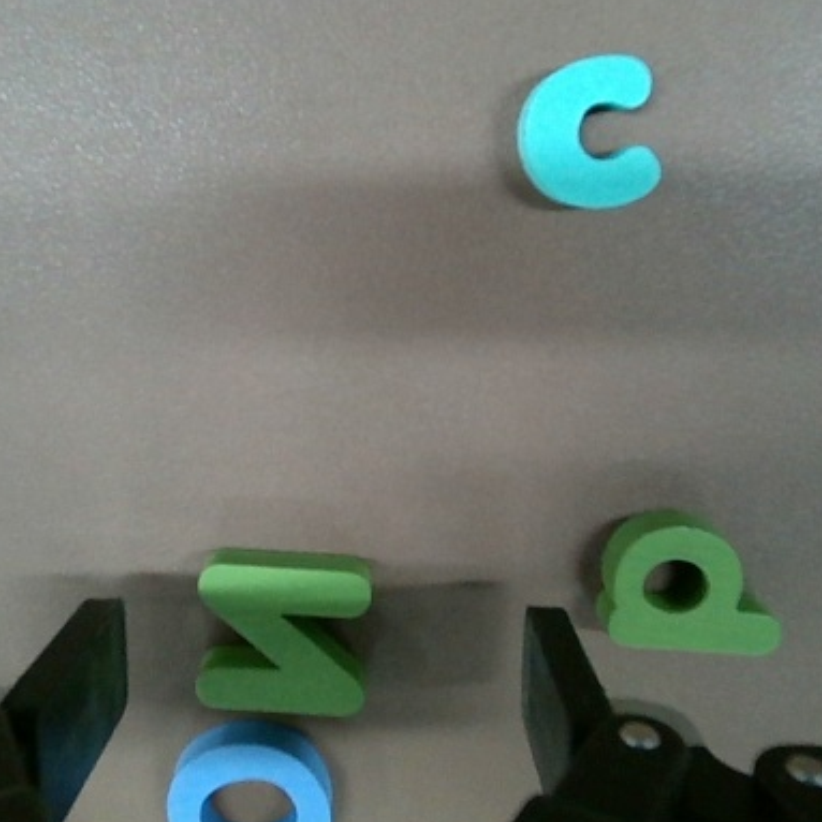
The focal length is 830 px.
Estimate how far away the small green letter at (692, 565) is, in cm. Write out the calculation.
Actual size ~ 2.5 cm
Edges: (686, 648), (696, 520)
Size in pixels = sqrt((696 - 686)**2 + (648 - 520)**2) = 128 px
Depth = focal length * actual size / size in pixels = 830 * 2.5 / 128 = 16.2 cm
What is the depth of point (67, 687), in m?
0.126
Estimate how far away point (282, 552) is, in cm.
15.9
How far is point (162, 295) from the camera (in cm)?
15.0
